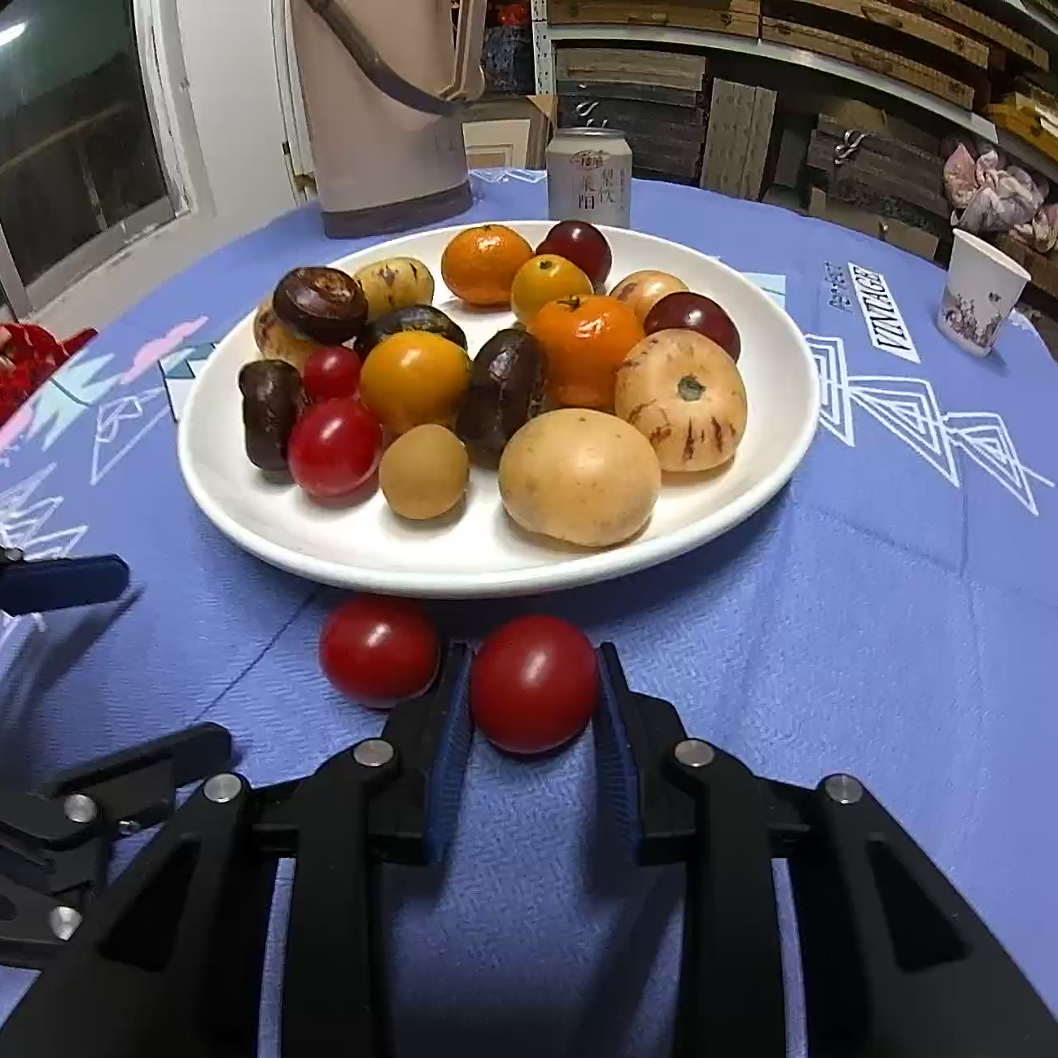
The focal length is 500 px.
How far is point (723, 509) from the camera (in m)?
0.116
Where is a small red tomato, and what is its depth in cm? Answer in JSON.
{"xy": [536, 670], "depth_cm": 10.2}
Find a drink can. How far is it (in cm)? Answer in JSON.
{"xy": [590, 163], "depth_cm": 28.3}
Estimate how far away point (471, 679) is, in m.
0.108
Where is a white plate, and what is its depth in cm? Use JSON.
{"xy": [360, 545], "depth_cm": 14.8}
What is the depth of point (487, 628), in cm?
13.9
